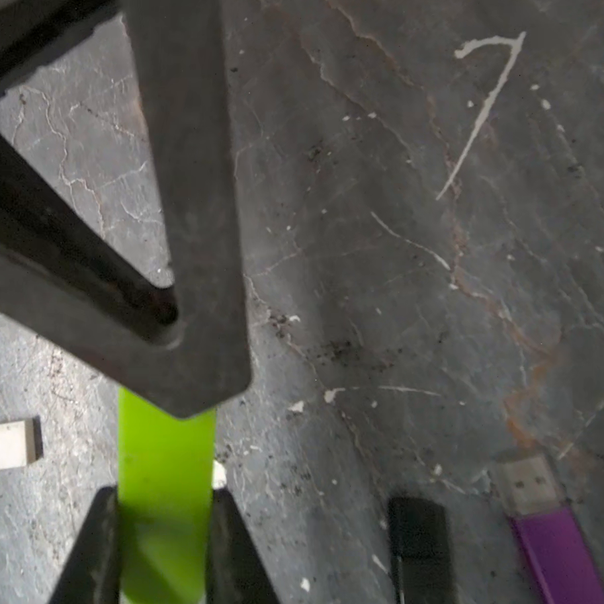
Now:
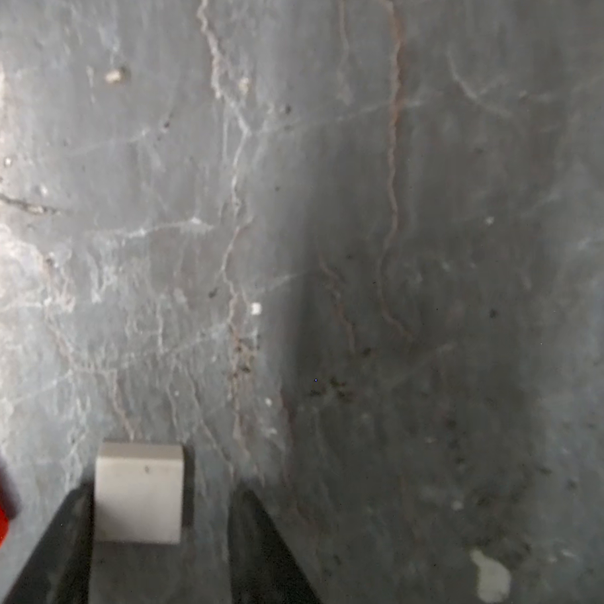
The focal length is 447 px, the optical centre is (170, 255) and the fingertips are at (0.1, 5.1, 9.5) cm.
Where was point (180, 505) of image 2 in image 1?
[25, 445]
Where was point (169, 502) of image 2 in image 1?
[18, 444]
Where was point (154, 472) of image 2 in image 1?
[11, 429]
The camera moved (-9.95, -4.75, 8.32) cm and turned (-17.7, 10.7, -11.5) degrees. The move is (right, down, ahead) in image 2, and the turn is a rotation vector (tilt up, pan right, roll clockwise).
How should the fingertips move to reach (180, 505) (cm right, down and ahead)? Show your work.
Match in image 1: (25, 445)
Lens distortion: small
Corrected for the turn = (25, 445) rotated by (17.7, -10.7, 11.5) degrees = (-83, 266)
Parallax in x = -83 - 180 = -263 px
Pixels from centre = -83 - 170 = -253 px
Depth = (focal length × move right - pixels from centre × move ahead) / parallax = (447 × (-9.95) - (-253) × 8.32) / (-263) = (-4447.65 - (-2104.96)) / (-263) = -2342.69 / (-263) = 8.9 cm
Right of the camera ≈ 0.2 cm
Down from the camera ≈ 4.7 cm
From the fingertips = (right, down, depth) - fingertips = (0.2, 4.7, 8.9) - (0.1, 5.1, 9.5) = (0.1, -0.4, -0.6) cm
Is that point where the fingertips would close? yes
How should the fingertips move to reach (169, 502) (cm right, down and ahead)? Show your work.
Match in image 1: (18, 444)
Lens distortion: small
Corrected for the turn = (18, 444) rotated by (17.7, -10.7, 11.5) degrees = (-91, 264)
Parallax in x = -91 - 169 = -260 px
Pixels from centre = -91 - 170 = -261 px
Depth = (focal length × move right - pixels from centre × move ahead) / parallax = (447 × (-9.95) - (-261) × 8.32) / (-260) = (-4447.65 - (-2171.52)) / (-260) = -2276.13 / (-260) = 8.8 cm
Right of the camera ≈ 0.0 cm
Down from the camera ≈ 4.5 cm
From the fingertips = (right, down, depth) - fingertips = (0.0, 4.5, 8.8) - (0.1, 5.1, 9.5) = (-0.1, -0.6, -0.7) cm
Is that point where the fingertips would close? yes
